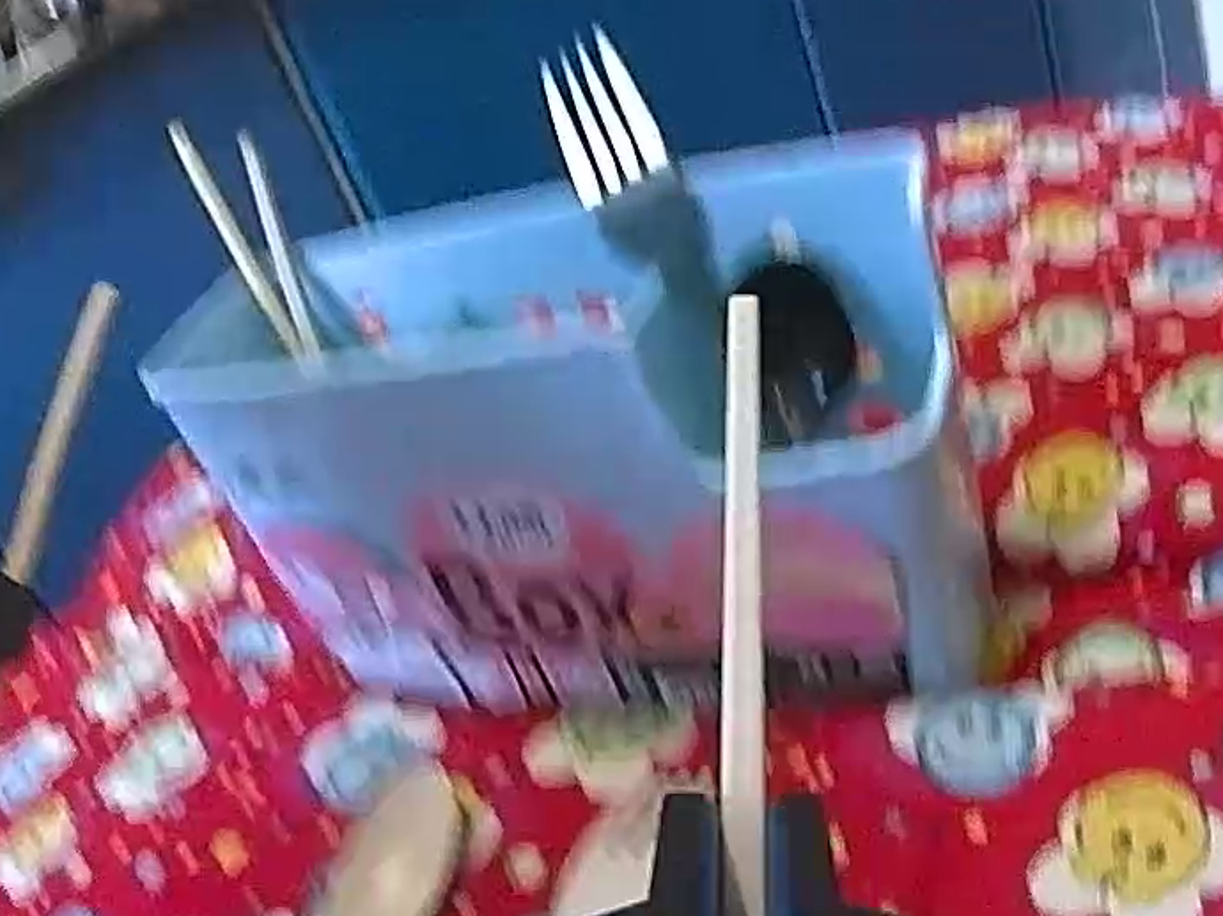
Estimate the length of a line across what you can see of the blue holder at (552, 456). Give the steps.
True size ≈ 12.6 cm
Edges: (526, 192), (600, 703)
Size in pixels = sqrt((600 - 526)^2 + (703 - 192)^2) = 516 px
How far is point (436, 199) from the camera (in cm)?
81.3
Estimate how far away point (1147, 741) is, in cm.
20.8
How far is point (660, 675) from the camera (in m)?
0.256
